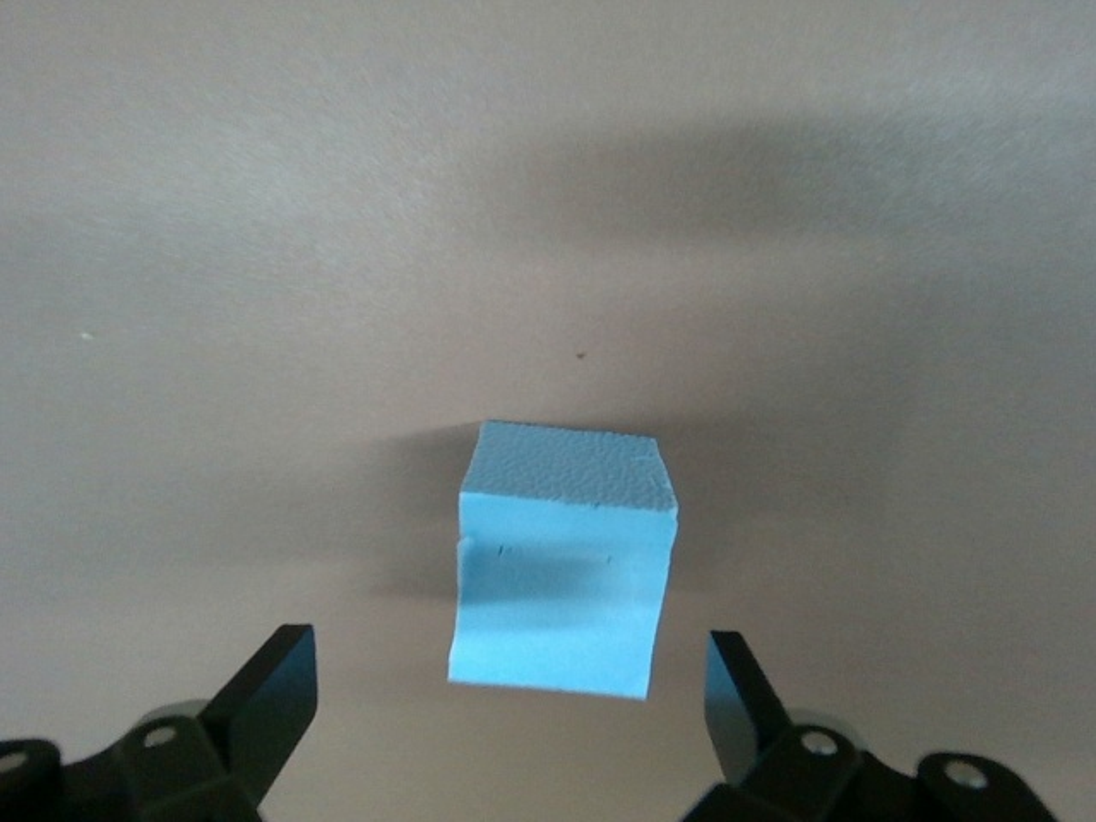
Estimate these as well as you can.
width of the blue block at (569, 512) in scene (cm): 5.5
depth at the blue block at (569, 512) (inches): 6.7
